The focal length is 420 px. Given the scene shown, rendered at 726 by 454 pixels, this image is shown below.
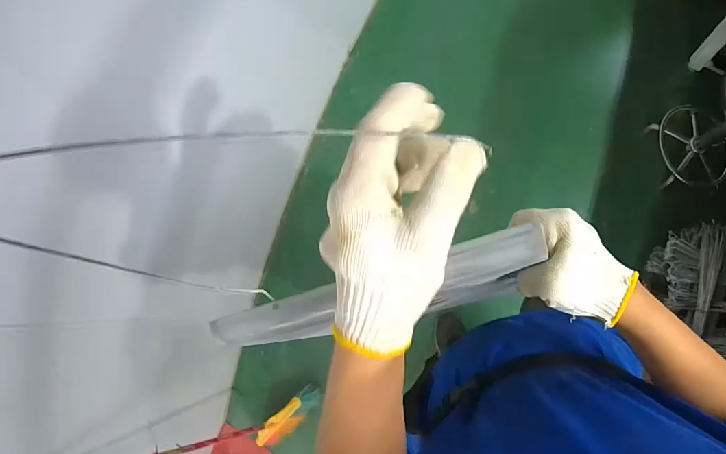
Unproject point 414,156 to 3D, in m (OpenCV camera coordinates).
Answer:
(0.035, -0.049, 0.290)

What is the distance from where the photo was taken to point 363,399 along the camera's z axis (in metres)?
0.273

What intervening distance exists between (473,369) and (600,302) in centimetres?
19.9

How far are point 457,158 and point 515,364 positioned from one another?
28.8 cm

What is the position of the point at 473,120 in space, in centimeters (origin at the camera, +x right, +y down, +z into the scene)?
(36.1, -35.9, 134.8)

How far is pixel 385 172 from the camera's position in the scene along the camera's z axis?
0.246 m

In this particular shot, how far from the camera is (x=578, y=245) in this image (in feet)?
1.030

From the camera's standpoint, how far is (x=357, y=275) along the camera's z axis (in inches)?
9.60

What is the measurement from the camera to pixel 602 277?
313 millimetres

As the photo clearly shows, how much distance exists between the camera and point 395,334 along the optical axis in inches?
10.05

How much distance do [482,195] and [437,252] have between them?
1.108 m

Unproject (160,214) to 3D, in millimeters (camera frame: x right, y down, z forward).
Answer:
(-472, -33, 903)

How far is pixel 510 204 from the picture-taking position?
1.242m

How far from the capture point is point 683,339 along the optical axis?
0.918 feet

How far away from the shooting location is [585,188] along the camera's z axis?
47.65 inches
